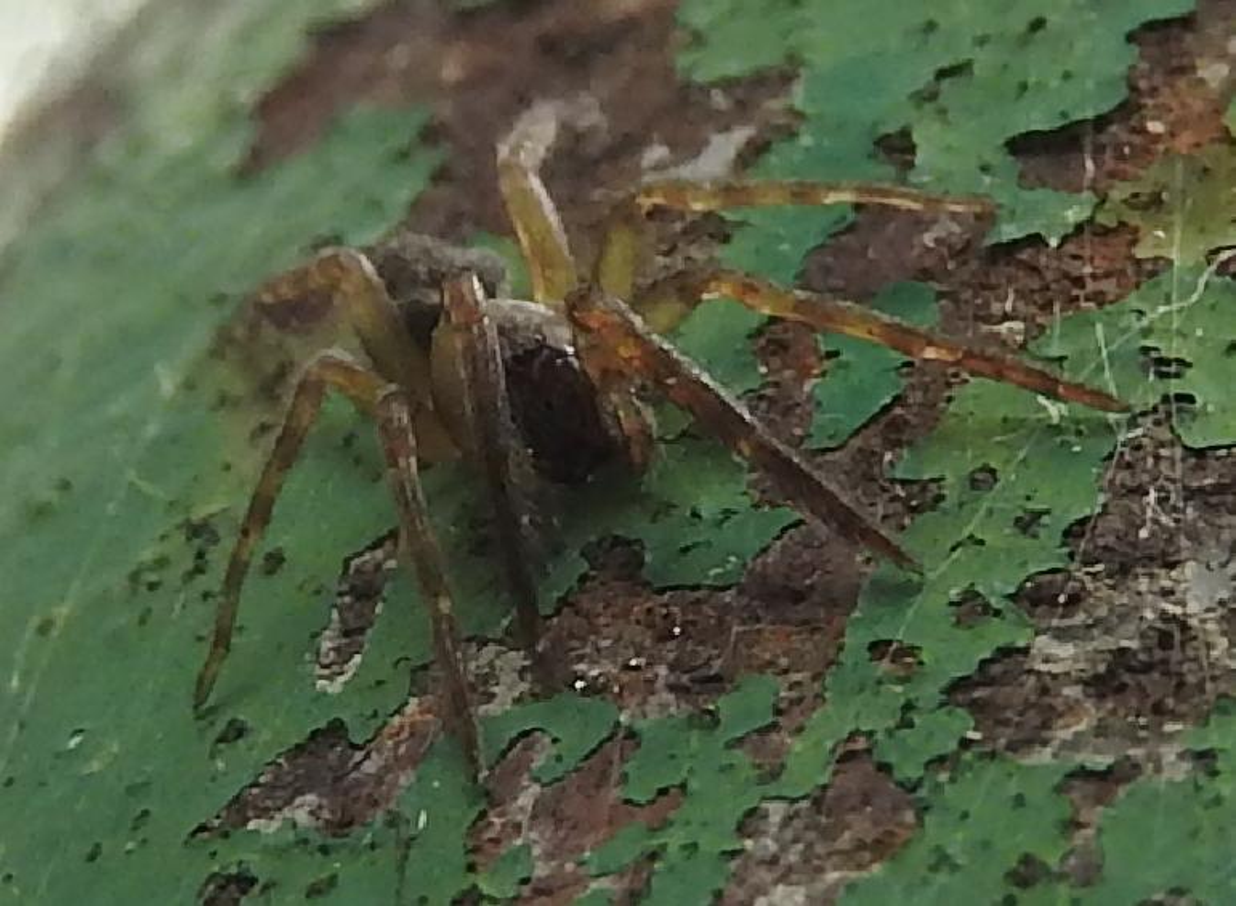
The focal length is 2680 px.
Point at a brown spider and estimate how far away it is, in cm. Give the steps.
Position in the image: (560, 368)
Edges: (271, 451), (989, 207)
Apparent size = √((989 - 271)² + (451 - 207)²) = 758 px
Physical size ≈ 1.4 cm
Distance = focal length · physical size / apparent size = 2680 · 1.4 / 758 = 4.9 cm
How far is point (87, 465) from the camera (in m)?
0.06
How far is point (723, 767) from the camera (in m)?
0.04
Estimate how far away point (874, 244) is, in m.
0.05
